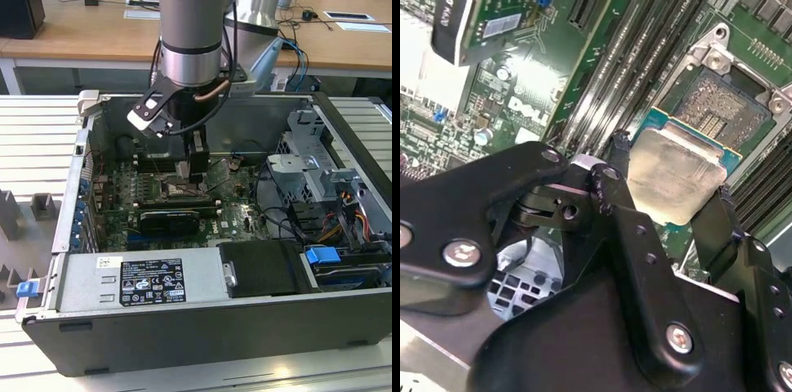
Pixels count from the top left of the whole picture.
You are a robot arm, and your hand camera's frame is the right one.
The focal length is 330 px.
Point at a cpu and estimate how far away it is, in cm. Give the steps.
Pixel: (676, 174)
Edge pixels: (629, 150), (711, 195)
Apparent span = sqrt((711 - 629)**2 + (195 - 150)**2) = 94 px
Actual span ~ 4.2 cm
Depth = focal length * actual span / apparent span = 330 * 4.2 / 94 = 14.7 cm
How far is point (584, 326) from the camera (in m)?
0.06
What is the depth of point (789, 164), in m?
0.21
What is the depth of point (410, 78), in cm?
18.6
